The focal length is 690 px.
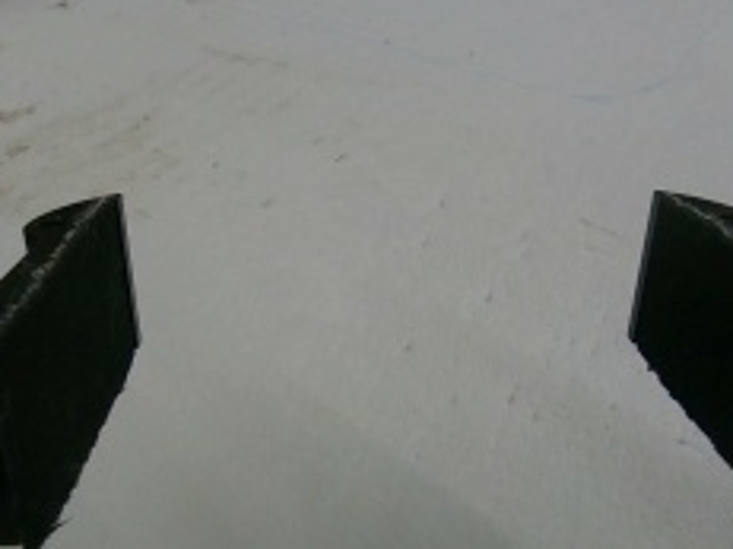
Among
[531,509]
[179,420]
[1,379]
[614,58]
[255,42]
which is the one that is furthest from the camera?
[255,42]

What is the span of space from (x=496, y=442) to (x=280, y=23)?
236 millimetres

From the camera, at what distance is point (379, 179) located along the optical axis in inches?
9.08

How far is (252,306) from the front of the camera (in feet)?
0.63

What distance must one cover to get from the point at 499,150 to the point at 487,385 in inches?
3.90

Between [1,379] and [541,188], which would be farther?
[541,188]

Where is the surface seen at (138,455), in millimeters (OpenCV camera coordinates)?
(-54, 43, 160)

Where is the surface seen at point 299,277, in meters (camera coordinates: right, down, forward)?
(-0.020, 0.001, 0.199)

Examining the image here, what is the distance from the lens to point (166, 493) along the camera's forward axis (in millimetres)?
153

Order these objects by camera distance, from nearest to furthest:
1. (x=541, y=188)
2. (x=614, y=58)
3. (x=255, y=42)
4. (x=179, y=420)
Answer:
(x=179, y=420) → (x=541, y=188) → (x=614, y=58) → (x=255, y=42)

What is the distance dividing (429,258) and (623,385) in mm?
63

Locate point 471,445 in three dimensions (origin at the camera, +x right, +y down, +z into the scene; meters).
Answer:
(0.023, 0.039, 0.157)

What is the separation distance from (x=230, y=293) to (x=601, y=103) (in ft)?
0.50

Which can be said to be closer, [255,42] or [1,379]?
[1,379]

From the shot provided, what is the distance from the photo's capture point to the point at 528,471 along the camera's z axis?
0.500ft

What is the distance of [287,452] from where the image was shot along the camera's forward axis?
159mm

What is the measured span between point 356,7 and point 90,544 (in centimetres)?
26.6

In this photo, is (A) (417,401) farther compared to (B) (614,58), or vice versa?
(B) (614,58)

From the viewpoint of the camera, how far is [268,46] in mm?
306

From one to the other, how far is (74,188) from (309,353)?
0.12 m

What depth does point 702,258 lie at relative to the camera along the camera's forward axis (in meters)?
0.09

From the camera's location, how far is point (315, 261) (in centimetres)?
20.4

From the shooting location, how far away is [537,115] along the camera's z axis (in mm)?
251
